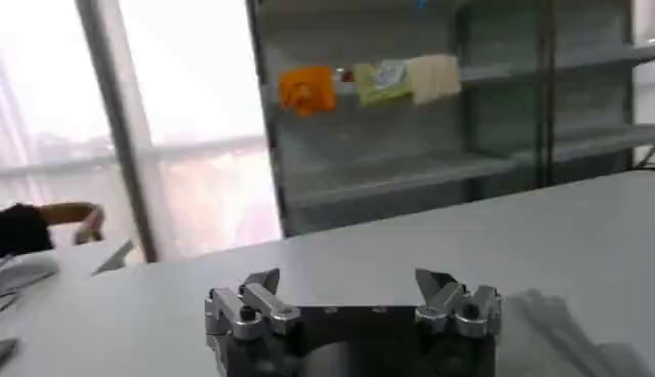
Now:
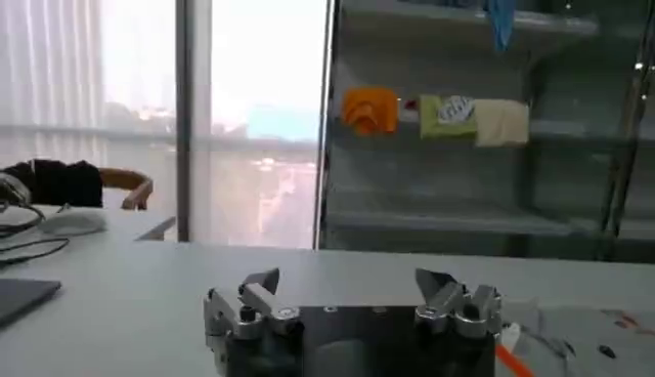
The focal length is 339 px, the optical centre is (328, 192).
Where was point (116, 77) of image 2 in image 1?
[32, 105]
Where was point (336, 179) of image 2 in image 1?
[290, 164]
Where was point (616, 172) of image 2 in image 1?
[542, 103]
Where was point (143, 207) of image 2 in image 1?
[99, 237]
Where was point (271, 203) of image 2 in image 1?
[236, 199]
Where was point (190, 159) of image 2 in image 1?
[138, 174]
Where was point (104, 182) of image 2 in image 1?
[48, 221]
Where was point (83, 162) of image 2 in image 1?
[18, 205]
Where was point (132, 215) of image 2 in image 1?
[85, 249]
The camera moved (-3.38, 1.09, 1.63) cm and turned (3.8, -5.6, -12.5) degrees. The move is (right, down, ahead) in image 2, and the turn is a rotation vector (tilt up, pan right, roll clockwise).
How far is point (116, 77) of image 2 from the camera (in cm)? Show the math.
Match in image 1: (32, 105)
Lens distortion: small
With the camera's turn undone = (32, 105) rotated by (-3.8, 5.6, 12.5) degrees = (111, 81)
Parallax in x = 111 - 116 = -5 px, too small to triangulate
Depth ≈ 165.4 cm
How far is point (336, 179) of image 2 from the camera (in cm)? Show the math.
Match in image 1: (290, 164)
Lens distortion: small
With the camera's turn undone = (290, 164) rotated by (-3.8, 5.6, 12.5) degrees = (328, 183)
Parallax in x = 328 - 336 = -8 px, too small to triangulate
Depth ≈ 151.5 cm
